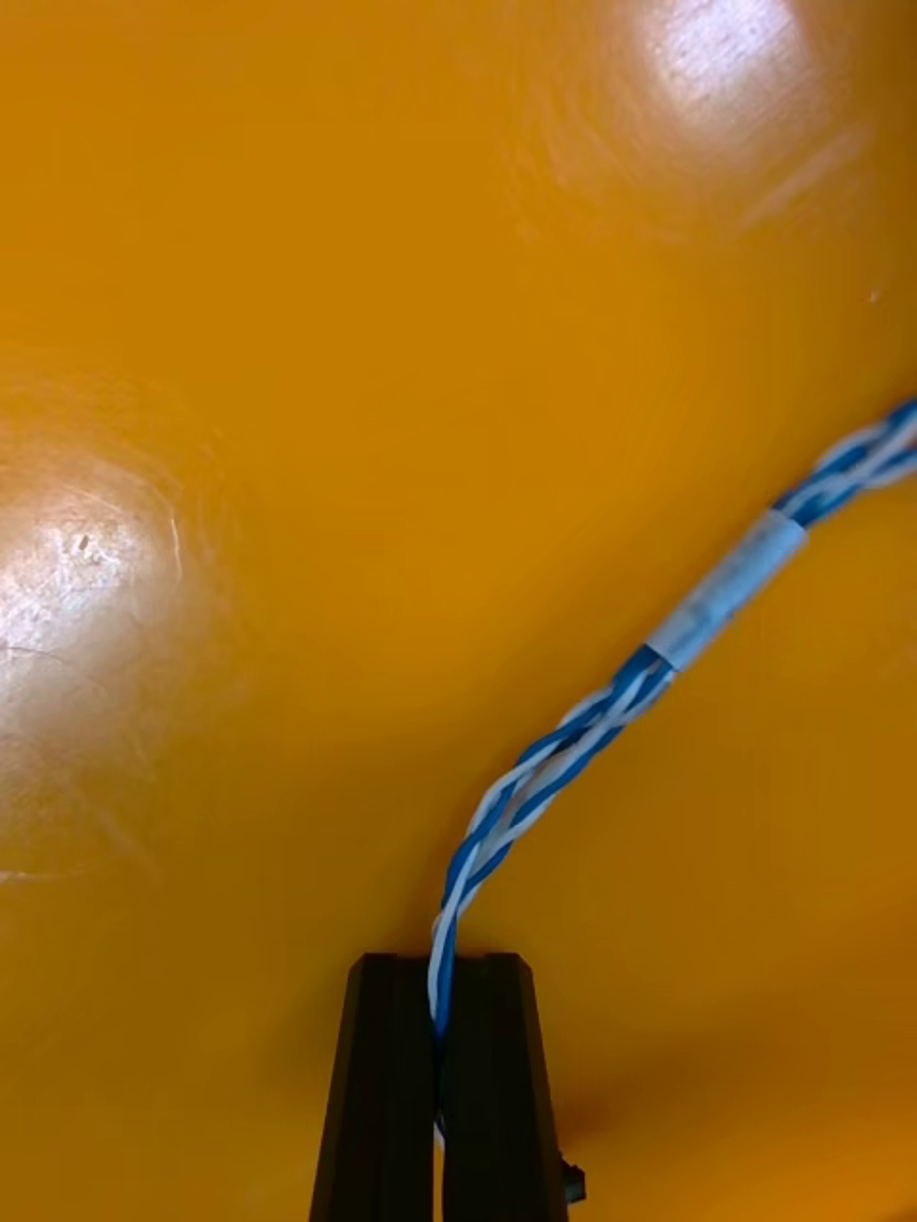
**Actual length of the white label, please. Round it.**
approximately 0.02 m

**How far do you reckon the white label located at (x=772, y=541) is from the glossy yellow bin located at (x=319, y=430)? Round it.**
approximately 0.05 m

